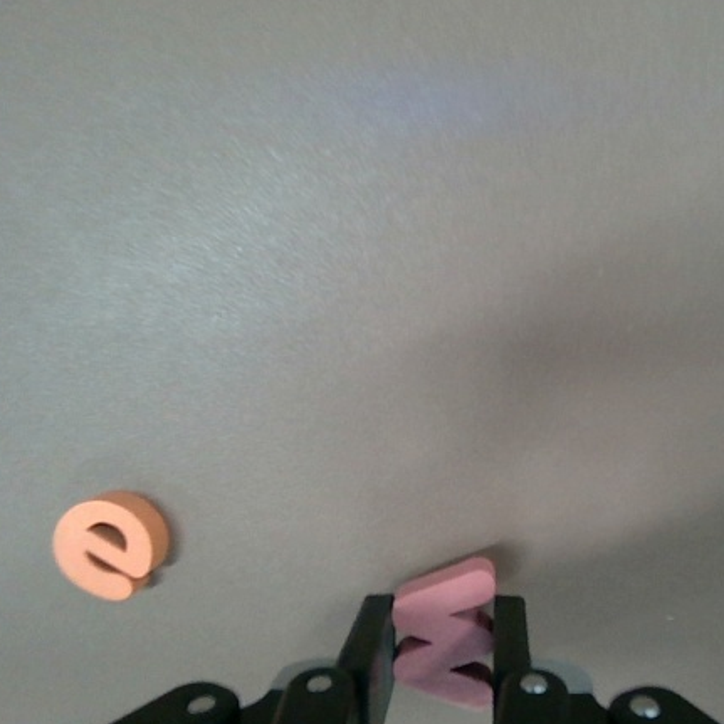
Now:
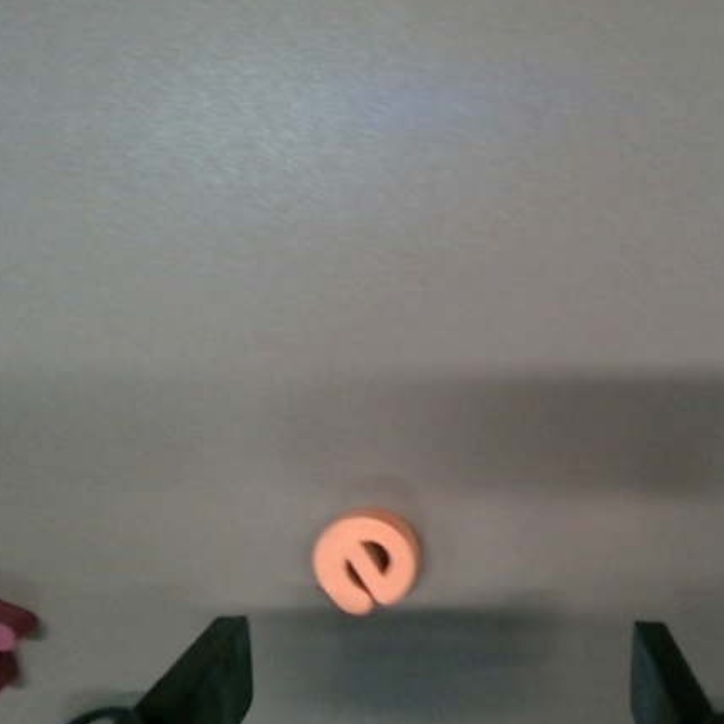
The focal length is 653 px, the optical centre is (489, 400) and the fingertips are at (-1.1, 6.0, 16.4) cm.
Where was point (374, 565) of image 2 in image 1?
[113, 545]
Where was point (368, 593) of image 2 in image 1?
[121, 573]
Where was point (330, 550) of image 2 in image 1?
[65, 547]
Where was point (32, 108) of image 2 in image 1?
out of view
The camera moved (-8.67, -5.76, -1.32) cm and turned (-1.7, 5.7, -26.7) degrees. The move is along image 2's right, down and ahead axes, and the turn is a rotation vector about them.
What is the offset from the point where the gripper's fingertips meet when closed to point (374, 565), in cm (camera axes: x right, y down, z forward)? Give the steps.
In image 1: (113, 545)
Lens distortion: small
Without the rotation = (113, 545) rotated by (1.7, -5.7, 26.7) degrees = (1, 323)
Disparity in x = 1 - 374 = -373 px
Pixels from centre = 1 - 489 = -488 px
Depth = (focal length * move right - pixels from centre * move ahead) / disparity = (653 * (-8.67) - (-488) * (-1.32)) / (-373) = (-5661.51 - 644.16) / (-373) = -6305.67 / (-373) = 16.9 cm
Right of the camera = (x - centre x) * depth / focal length = (374 - 489) * 16.9 / 653 = -3.0 cm
Down from the camera = (y - centre y) * depth / focal length = (565 - 400) * 16.9 / 653 = 4.3 cm
From the fingertips = (right, down, depth) - fingertips = (-3.0, 4.3, 16.9) - (-1.1, 6.0, 16.4) = (-1.9, -1.7, 0.5) cm
If I closed now, would that point be between the fingertips? maybe
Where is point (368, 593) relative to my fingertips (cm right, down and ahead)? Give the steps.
In image 1: (121, 573)
Lens distortion: small
Without the rotation = (121, 573) rotated by (1.7, -5.7, 26.7) degrees = (-4, 354)
Disparity in x = -4 - 368 = -372 px
Pixels from centre = -4 - 489 = -493 px
Depth = (focal length * move right - pixels from centre * move ahead) / disparity = (653 * (-8.67) - (-493) * (-1.32)) / (-372) = (-5661.51 - 650.76) / (-372) = -6312.27 / (-372) = 17.0 cm
Right of the camera = (x - centre x) * depth / focal length = (368 - 489) * 17.0 / 653 = -3.2 cm
Down from the camera = (y - centre y) * depth / focal length = (593 - 400) * 17.0 / 653 = 5.0 cm
From the fingertips = (right, down, depth) - fingertips = (-3.2, 5.0, 17.0) - (-1.1, 6.0, 16.4) = (-2.1, -1.0, 0.6) cm
If I closed now, would that point be between the fingertips? maybe
